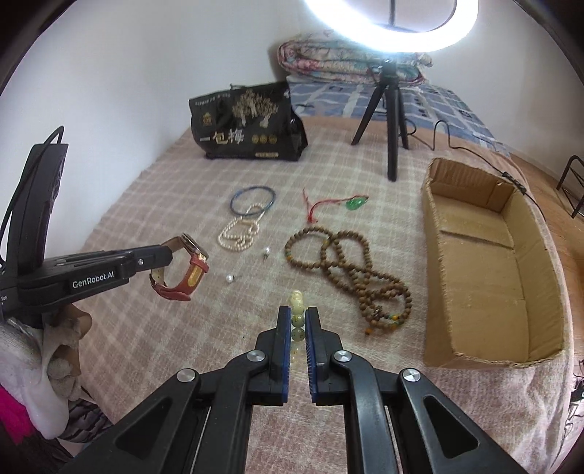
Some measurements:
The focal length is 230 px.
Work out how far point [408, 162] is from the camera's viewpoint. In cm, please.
Maybe 35.3 cm.

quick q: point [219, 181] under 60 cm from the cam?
yes

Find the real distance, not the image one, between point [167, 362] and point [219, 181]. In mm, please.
I'd say 312 mm.

